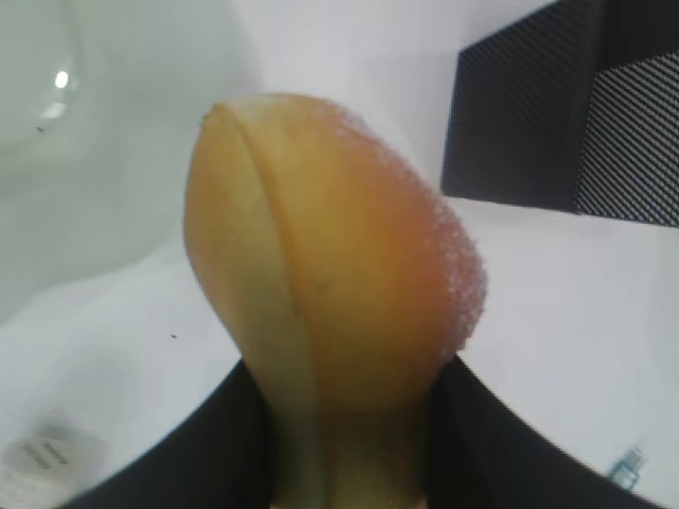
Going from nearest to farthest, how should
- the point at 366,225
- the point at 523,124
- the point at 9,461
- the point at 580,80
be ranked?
the point at 366,225, the point at 580,80, the point at 523,124, the point at 9,461

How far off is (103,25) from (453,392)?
0.695 feet

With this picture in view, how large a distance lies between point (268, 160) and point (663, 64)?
155mm

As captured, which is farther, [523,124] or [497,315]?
[497,315]

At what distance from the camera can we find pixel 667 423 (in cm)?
31.2

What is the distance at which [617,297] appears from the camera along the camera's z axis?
0.970 ft

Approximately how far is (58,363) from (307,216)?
21.0 cm

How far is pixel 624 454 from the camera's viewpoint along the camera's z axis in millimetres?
309

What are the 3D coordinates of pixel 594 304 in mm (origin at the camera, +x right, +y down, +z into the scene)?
(142, 38, 293)

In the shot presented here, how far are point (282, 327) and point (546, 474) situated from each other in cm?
4.2

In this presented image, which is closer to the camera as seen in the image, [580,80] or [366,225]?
[366,225]

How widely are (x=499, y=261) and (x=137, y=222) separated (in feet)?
0.599

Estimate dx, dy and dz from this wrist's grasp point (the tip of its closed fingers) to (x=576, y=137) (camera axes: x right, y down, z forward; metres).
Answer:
(0.080, -0.066, 0.061)

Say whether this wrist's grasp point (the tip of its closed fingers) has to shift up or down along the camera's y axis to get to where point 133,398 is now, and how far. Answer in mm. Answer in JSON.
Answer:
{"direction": "down", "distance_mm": 44}

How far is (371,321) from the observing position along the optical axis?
83 millimetres

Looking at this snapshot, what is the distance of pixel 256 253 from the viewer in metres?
0.081

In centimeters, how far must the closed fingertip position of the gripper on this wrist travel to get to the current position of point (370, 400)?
3.4

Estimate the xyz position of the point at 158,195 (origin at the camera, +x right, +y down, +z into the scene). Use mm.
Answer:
(-83, -19, 239)

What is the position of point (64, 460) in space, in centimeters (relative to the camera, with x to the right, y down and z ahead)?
(-12.8, 10.4, 24.5)

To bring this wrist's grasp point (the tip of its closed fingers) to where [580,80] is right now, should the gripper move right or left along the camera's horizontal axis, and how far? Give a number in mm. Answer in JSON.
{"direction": "right", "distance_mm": 81}

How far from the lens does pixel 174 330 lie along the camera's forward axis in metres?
0.248

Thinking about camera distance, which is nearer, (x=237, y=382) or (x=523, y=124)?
(x=237, y=382)

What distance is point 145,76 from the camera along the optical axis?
226 mm

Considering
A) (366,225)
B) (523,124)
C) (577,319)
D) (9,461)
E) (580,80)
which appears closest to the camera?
(366,225)

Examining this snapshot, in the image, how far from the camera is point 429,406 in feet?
0.326

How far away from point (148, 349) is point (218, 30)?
0.150 m

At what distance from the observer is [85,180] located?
0.750 ft
